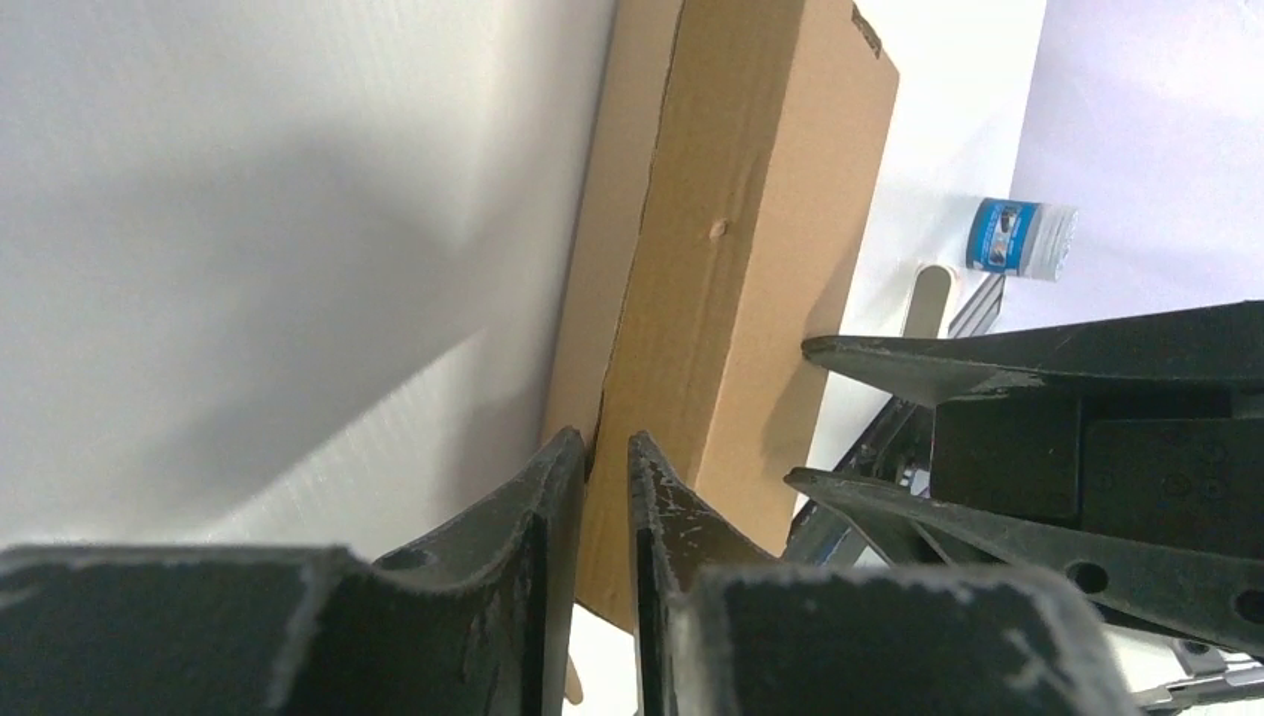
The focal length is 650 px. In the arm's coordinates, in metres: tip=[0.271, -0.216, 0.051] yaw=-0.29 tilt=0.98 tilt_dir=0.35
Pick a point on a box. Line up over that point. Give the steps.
Box: at (749, 93)
Where the gripper would land: (481, 386)
Error right in the picture ≈ 0.048 m
Error up in the picture ≈ 0.075 m
Picture right, in the arm's axes = (cos(yaw), sin(yaw)) = (cos(-0.29), sin(-0.29)) = (0.958, -0.286)
Picture up, in the arm's axes = (-sin(yaw), cos(yaw)) = (0.286, 0.958)
Move = error right * picture right + error up * picture up = 0.048 * (0.958, -0.286) + 0.075 * (0.286, 0.958) = (0.067, 0.058) m
Goal = tip + move = (0.271, -0.216) + (0.067, 0.058) = (0.338, -0.158) m
Length of the move = sqrt(0.067^2 + 0.058^2) = 0.089 m
Lined up already (within 0.02 m)? 0.089 >= 0.02, so no
